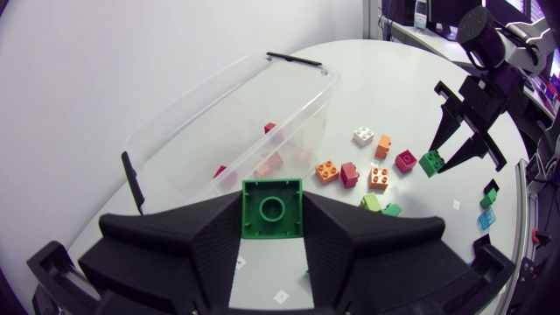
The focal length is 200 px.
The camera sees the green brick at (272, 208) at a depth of 10.1 centimetres.
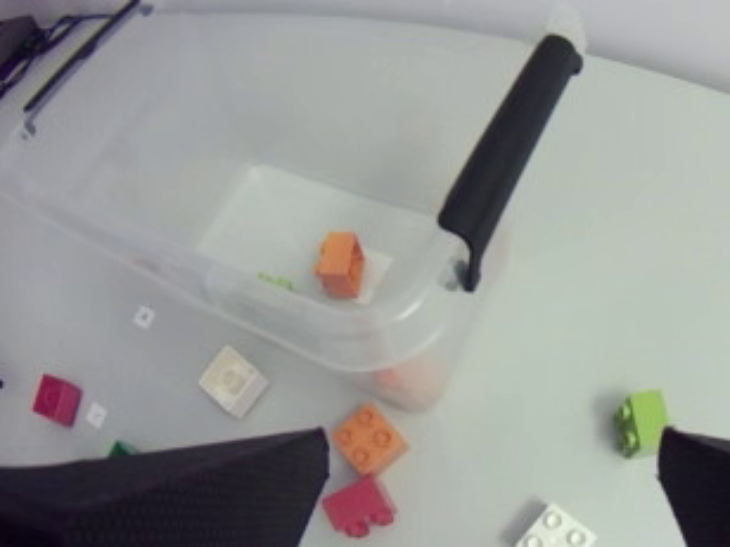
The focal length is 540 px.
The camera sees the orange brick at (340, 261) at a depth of 34.0 centimetres.
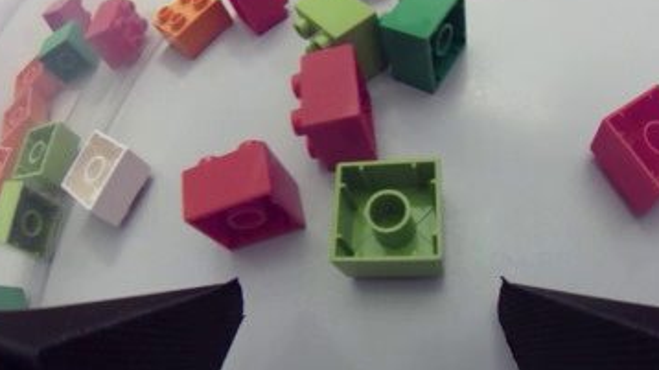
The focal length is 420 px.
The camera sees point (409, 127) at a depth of 15.4 centimetres.
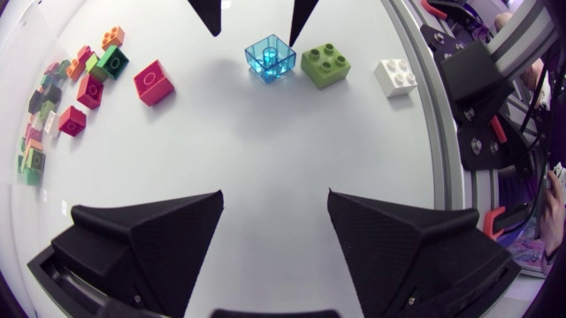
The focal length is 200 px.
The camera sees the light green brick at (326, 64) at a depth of 15.3 centimetres.
